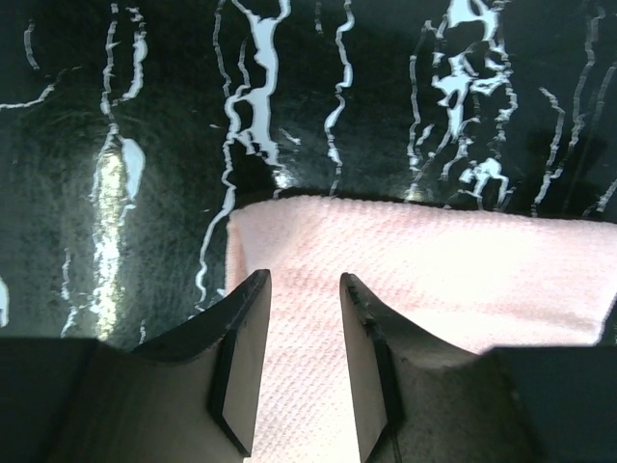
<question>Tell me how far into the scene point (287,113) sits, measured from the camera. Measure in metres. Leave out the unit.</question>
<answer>0.174</answer>
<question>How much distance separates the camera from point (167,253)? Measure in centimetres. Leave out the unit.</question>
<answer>17.9</answer>
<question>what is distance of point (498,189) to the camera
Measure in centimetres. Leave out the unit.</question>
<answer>21.3</answer>
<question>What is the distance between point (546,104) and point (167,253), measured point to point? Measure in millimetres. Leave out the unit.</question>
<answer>216</answer>
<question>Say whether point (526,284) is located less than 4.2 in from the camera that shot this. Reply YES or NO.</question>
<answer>NO</answer>
